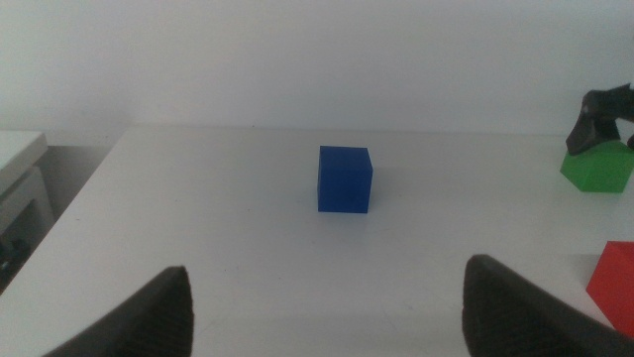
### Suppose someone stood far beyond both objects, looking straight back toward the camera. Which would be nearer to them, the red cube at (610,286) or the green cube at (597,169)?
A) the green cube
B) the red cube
A

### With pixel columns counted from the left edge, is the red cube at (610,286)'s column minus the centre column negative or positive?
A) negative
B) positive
B

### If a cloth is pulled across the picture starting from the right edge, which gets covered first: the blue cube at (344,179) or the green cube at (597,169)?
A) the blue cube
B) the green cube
B

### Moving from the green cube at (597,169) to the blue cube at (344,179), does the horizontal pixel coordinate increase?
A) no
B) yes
A

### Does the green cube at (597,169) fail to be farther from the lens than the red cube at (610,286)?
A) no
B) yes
A

